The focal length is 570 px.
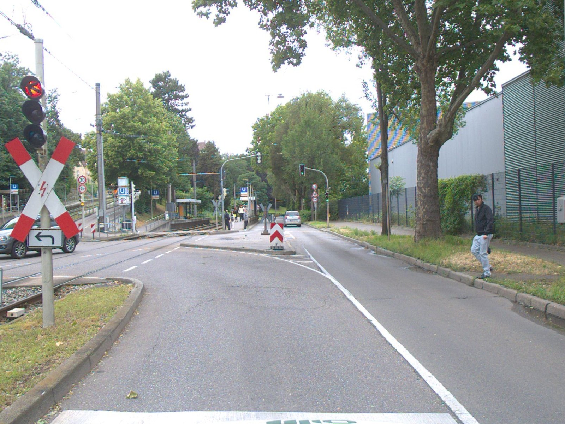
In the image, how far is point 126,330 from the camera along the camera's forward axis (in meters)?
7.33

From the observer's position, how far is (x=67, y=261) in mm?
19753

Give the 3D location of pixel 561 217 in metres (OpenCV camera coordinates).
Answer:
(5.46, 0.10, 11.19)

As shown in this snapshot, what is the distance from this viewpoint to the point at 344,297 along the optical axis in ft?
34.6

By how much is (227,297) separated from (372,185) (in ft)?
199

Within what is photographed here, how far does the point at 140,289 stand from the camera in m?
10.2

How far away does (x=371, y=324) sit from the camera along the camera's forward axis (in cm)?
794

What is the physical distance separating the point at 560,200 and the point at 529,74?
7.57 m

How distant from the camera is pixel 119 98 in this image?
5861cm

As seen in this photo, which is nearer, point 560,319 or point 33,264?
point 560,319

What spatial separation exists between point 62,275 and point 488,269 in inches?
408

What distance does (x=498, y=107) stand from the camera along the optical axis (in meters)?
30.9

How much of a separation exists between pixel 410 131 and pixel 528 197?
25.0 ft

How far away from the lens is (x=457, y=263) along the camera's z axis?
1478cm

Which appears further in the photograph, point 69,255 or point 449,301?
point 69,255

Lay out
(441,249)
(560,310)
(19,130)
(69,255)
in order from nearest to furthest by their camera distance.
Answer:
1. (560,310)
2. (441,249)
3. (69,255)
4. (19,130)

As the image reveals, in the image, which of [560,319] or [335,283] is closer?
[560,319]

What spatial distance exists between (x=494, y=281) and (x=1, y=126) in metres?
72.2

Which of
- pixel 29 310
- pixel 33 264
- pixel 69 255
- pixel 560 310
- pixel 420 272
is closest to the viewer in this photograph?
pixel 560 310

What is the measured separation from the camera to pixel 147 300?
9.82 metres

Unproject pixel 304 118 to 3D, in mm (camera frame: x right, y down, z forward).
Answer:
(2625, -10576, 67564)

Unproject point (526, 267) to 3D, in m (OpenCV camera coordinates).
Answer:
(5.80, 1.25, 13.57)

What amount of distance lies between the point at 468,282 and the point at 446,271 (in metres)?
1.52
